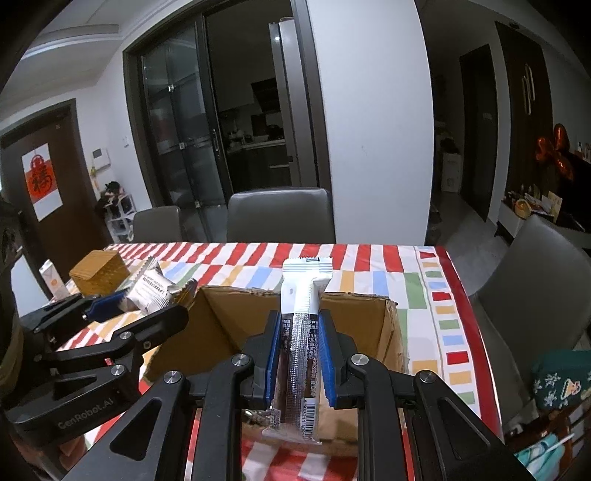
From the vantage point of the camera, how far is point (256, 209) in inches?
29.32

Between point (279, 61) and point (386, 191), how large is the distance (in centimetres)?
110.2

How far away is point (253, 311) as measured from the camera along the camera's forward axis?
274 mm

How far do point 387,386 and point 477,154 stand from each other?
323.1 cm

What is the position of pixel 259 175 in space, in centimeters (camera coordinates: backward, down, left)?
(-338.6, -124.6, 61.4)

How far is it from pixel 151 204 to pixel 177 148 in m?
0.575

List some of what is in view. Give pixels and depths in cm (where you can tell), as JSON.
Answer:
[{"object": "long snack bar", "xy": [305, 281], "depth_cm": 12.2}, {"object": "orange-white carton", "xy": [51, 281]}, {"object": "woven brown basket", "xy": [99, 274]}]

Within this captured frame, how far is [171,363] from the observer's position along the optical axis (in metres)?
0.202

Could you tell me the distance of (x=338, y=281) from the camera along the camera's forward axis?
479 millimetres

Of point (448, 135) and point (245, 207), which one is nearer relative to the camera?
point (245, 207)

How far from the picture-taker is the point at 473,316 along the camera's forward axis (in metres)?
0.325

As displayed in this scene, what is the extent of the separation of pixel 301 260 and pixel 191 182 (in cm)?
180.7

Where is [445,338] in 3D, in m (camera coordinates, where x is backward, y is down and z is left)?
(-0.309, 0.141, -0.248)

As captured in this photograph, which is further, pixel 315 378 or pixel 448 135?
pixel 448 135

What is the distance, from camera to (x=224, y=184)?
60.56 inches

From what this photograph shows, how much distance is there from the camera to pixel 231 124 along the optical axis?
319.6 cm

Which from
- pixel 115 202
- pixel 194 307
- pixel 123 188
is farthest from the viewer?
pixel 123 188

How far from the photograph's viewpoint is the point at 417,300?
0.392 metres
